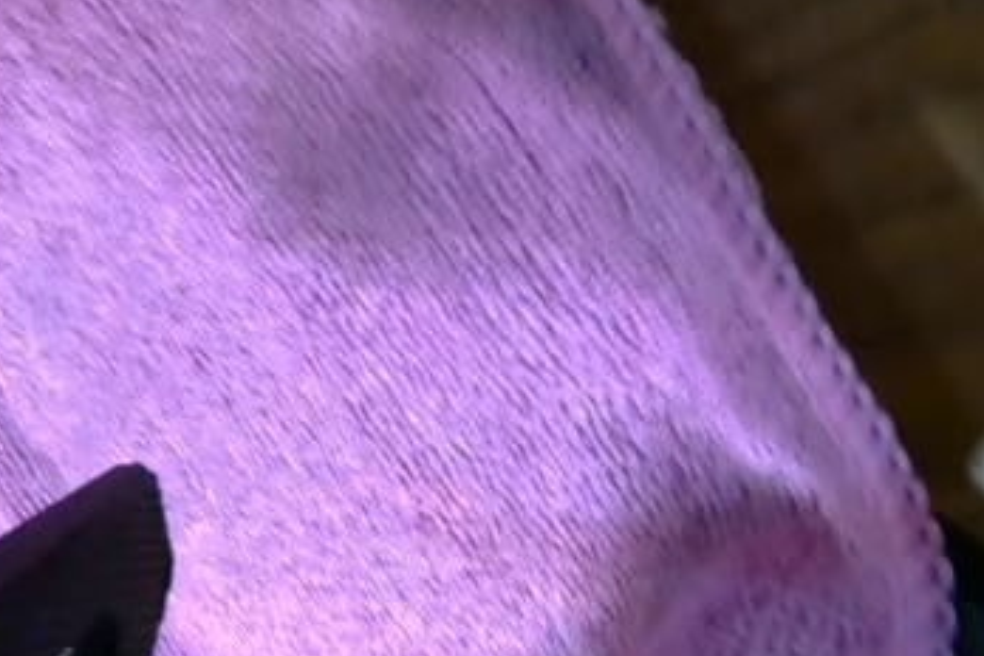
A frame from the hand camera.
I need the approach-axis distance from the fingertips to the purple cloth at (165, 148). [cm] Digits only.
4.1

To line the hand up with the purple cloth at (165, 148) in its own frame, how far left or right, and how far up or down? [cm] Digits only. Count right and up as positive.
(-4.3, 2.7)

